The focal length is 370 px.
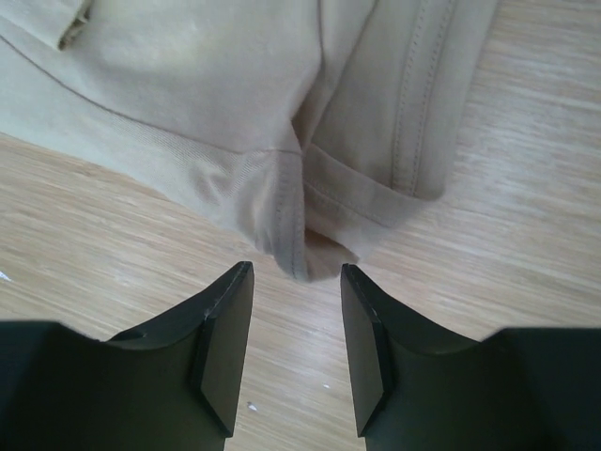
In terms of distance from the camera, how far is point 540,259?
0.16 m

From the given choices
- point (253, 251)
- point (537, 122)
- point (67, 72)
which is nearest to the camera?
point (537, 122)

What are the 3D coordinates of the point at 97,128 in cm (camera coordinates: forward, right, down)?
(16.9, -9.5, -4.5)

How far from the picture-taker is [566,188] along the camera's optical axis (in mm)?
144

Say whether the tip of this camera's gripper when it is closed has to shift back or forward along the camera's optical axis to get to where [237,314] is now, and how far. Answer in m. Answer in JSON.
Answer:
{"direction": "back", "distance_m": 0.039}

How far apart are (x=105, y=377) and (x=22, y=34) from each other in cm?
19.0

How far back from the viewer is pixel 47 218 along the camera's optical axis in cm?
25.7

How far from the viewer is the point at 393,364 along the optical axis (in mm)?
64

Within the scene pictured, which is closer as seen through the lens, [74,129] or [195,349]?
[195,349]

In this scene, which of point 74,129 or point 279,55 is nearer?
point 279,55

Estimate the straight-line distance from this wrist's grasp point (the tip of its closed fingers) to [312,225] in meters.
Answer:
0.03

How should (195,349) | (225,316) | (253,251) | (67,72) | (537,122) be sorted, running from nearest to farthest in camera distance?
1. (195,349)
2. (225,316)
3. (537,122)
4. (67,72)
5. (253,251)

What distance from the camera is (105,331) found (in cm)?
30.9

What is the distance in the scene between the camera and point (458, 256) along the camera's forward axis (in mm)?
173

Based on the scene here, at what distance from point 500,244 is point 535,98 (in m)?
0.06

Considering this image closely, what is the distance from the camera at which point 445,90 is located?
14.0 centimetres

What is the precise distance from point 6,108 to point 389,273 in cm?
21.2

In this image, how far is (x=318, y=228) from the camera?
0.558 ft

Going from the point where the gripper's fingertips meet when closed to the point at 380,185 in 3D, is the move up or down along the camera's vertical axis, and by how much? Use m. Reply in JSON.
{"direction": "up", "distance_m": 0.035}

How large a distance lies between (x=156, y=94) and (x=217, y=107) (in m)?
0.03

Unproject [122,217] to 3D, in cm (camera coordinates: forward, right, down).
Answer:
(23.2, -11.4, -0.5)

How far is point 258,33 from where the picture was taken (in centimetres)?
14.0

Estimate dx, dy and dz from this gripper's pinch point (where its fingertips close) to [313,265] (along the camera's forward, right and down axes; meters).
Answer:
(0.017, 0.008, 0.000)

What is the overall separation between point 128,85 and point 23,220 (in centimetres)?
17.9

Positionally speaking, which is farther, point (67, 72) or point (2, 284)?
point (2, 284)

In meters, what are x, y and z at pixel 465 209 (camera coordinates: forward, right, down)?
(0.161, 0.072, -0.007)

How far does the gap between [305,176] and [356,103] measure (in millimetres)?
38
